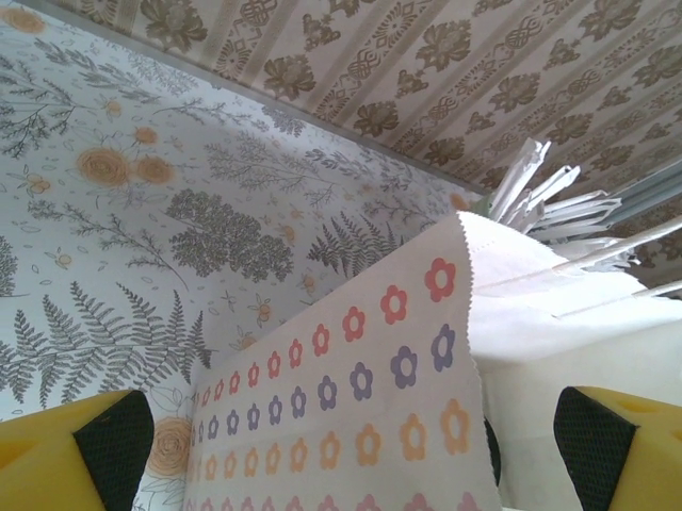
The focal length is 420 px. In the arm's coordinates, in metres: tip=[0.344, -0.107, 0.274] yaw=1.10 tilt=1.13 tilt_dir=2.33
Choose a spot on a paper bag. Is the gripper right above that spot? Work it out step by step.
Paper bag: pixel (352, 395)
Where the gripper would land: (130, 485)
Gap right in the image: about 0.037 m
Gap up in the image: about 0.019 m
Image right, in the arm's axes = (cos(yaw), sin(yaw)) = (cos(1.10), sin(1.10)) = (0.454, 0.891)
Image up, in the arm's axes = (-sin(yaw), cos(yaw)) = (-0.891, 0.454)
Move = gap right * image right + gap up * image up = 0.037 * (0.454, 0.891) + 0.019 * (-0.891, 0.454) = (0.000, 0.042) m
Goal = tip + move = (0.344, -0.107) + (0.000, 0.042) = (0.344, -0.065) m
Distance to move = sqrt(0.000^2 + 0.042^2) = 0.042 m
Lined up (within 0.02 m)? 0.042 >= 0.02, so no
